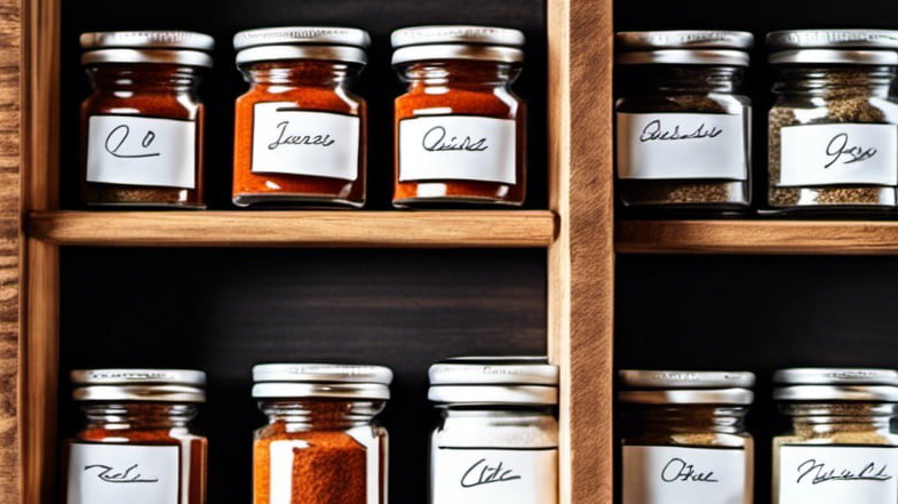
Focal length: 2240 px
**Could you tell me how long the silver metal jar lid at x=320, y=381 is in the real world? I need it in centimetres. Answer in JSON.**
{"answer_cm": 6.0}

**Compute the depth of the silver metal jar lid at x=320, y=381 in camera coordinates. I need it in centimetres. Answer in JSON.**
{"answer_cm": 96.1}

